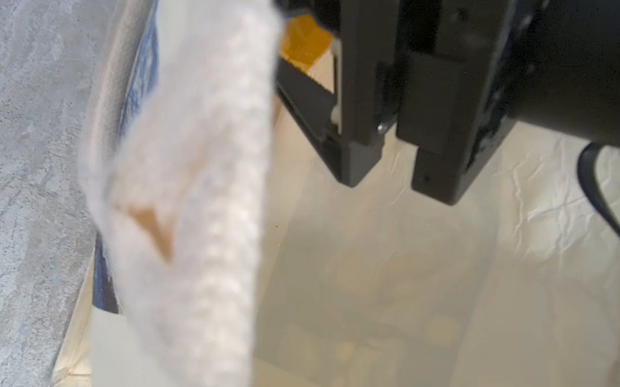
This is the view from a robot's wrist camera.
> How much distance separates the camera from the surface at (351, 146)? In cm, please. Just the number.
12.9
> In this picture, how far from the camera is the surface at (58, 315)? In cm, please. Just the number.
23.8
> please estimate depth for the surface at (424, 134)
In cm, please. Just the number.
12.1
